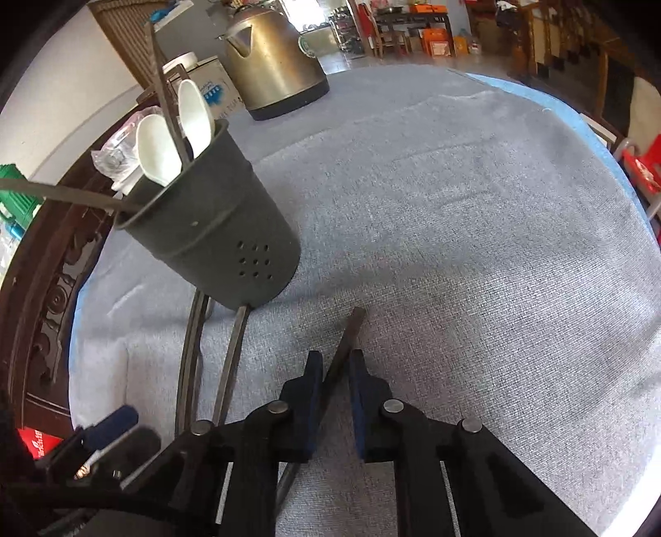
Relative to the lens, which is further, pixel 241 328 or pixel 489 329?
pixel 241 328

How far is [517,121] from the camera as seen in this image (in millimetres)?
175

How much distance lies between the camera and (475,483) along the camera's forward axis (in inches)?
1.75

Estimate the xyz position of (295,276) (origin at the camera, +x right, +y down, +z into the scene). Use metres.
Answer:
(-0.025, -0.009, 0.165)

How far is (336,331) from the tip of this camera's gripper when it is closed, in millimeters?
17

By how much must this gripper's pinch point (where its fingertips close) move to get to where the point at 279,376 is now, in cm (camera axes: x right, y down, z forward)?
(-3.2, 1.1, 0.6)

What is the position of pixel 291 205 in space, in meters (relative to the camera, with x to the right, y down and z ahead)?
(-0.036, -0.073, 0.204)

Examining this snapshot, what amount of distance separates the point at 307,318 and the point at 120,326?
24.4 cm

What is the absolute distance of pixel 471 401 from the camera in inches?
3.93

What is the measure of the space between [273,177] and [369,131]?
115mm

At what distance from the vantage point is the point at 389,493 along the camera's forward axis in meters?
0.090

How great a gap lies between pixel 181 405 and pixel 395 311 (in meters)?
0.153

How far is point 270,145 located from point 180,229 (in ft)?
0.809

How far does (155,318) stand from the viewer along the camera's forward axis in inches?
7.67

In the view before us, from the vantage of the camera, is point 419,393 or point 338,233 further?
point 338,233

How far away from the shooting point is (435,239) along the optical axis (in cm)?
14.6

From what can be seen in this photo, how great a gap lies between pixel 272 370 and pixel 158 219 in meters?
0.101

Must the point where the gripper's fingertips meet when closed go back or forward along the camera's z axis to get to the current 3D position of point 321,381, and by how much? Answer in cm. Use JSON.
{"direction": "back", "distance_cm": 2.6}

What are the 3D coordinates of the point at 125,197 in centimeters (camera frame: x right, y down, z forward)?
(-12.5, -5.6, 10.5)

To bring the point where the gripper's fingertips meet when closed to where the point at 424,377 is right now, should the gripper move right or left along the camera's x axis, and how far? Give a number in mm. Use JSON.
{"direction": "right", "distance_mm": 43}

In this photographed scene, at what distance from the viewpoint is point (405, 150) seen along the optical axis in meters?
0.198

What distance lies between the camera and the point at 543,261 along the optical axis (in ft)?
0.377

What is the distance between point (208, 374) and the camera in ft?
0.488

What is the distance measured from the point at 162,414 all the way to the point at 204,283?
0.377ft

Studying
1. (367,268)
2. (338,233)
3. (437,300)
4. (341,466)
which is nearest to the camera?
(341,466)

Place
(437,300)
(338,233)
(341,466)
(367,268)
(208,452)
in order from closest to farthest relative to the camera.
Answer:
(208,452)
(341,466)
(437,300)
(367,268)
(338,233)

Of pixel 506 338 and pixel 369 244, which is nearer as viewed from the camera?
pixel 506 338
